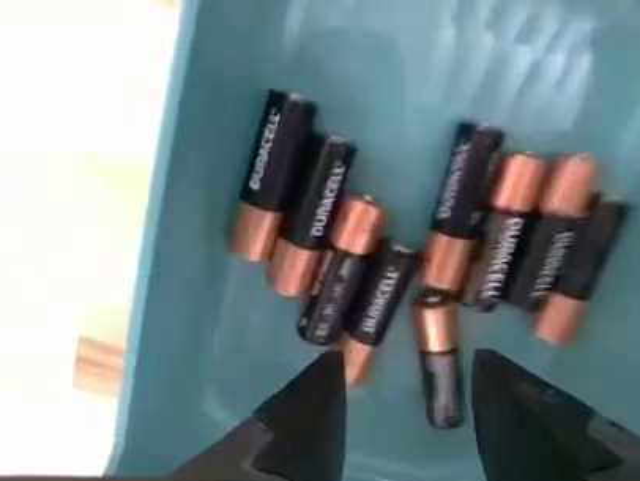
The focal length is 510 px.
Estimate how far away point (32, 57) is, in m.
0.144
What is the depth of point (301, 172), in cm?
14.8
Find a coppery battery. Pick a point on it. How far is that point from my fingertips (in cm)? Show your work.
Where the fingertips would meet: at (405, 376), depth: about 10.9 cm
Coppery battery: at (284, 120), depth: about 14.1 cm
Forward = object depth - fingertip depth = 14.1 - 10.9 = 3.2 cm
Right of the fingertips: about -3.0 cm
Down from the fingertips: about -6.5 cm
Straight-line distance = sqrt(forward^2 + right^2 + down^2) = sqrt(3.2^2 + (-3.0)^2 + (-6.5)^2) = 7.8 cm
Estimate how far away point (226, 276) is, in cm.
16.5
